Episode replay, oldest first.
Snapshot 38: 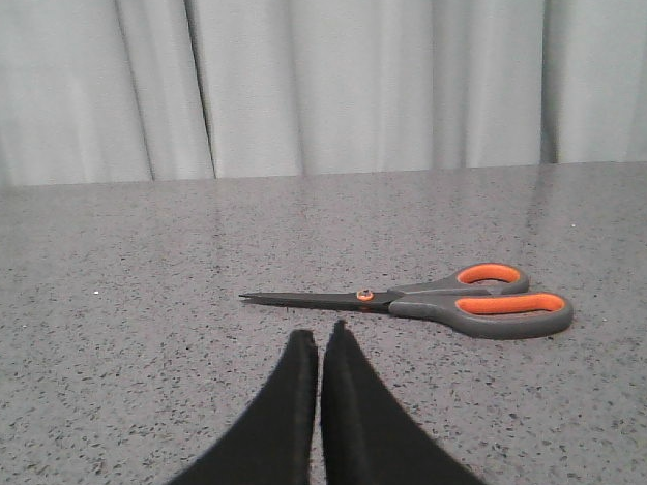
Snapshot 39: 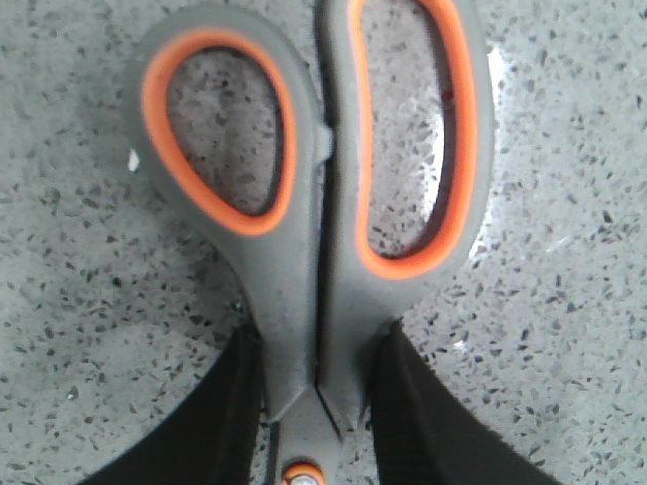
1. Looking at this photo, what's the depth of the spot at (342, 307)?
About 4.2 in.
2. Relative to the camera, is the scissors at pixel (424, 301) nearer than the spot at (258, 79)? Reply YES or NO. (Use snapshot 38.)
YES.
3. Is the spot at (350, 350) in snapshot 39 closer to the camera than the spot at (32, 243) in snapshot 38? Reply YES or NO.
YES.
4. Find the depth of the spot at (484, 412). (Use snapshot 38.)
About 9.5 in.
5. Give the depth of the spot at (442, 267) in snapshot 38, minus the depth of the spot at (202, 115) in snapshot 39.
10.2 in.
